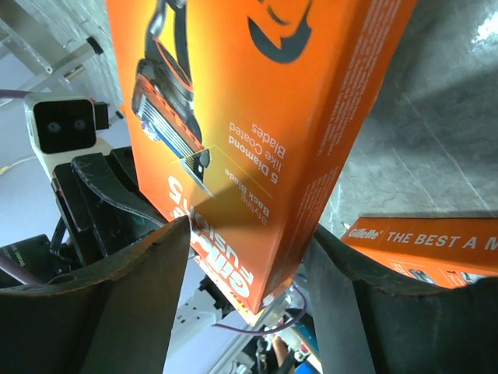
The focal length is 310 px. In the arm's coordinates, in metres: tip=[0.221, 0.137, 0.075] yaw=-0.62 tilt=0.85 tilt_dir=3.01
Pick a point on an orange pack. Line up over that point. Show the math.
Orange pack: pixel (250, 95)
Going straight down, the gripper lands at: (330, 139)
Error right in the picture ≈ -0.007 m
Error up in the picture ≈ 0.082 m
Picture right, in the arm's axes = (cos(yaw), sin(yaw)) = (cos(-0.62), sin(-0.62)) = (0.814, -0.581)
Picture up, in the arm's axes = (-sin(yaw), cos(yaw)) = (0.581, 0.814)
Move = error right × picture right + error up × picture up = -0.007 × (0.814, -0.581) + 0.082 × (0.581, 0.814) = (0.042, 0.071) m
Goal = tip + move = (0.221, 0.137) + (0.042, 0.071) = (0.263, 0.208) m
Length of the move = √(0.042² + 0.071²) = 0.082 m
Lined up before moving (within 0.02 m)? 0.082 ≥ 0.02, so no
